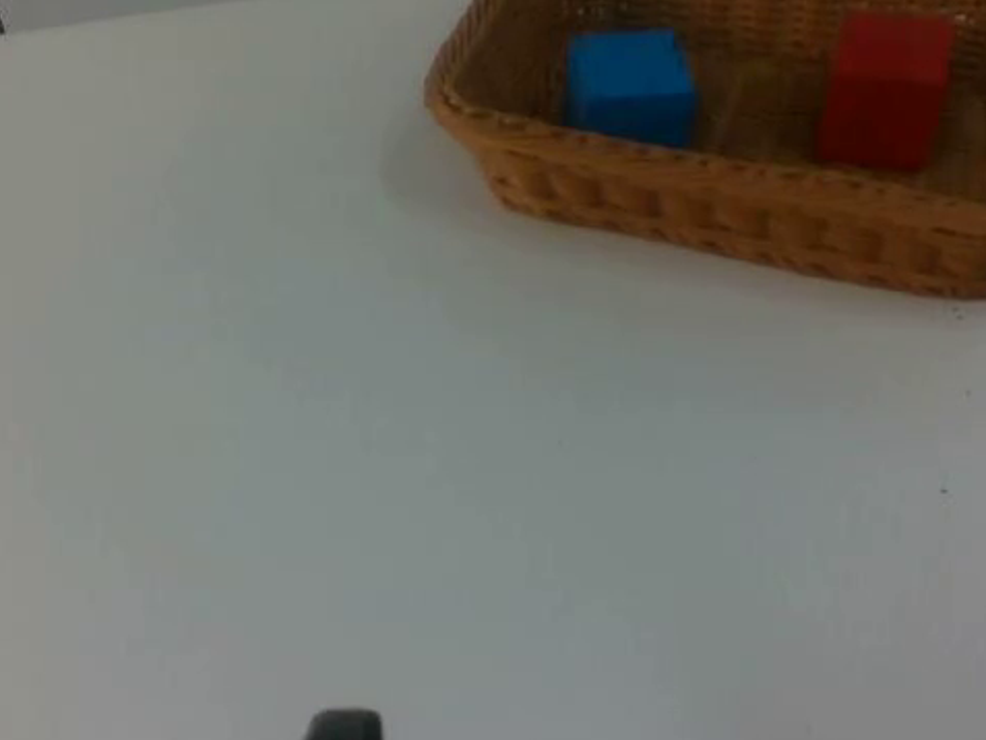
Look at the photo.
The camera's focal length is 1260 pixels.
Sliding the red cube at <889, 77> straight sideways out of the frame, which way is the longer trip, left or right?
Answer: left
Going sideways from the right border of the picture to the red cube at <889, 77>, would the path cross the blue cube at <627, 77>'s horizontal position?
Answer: no
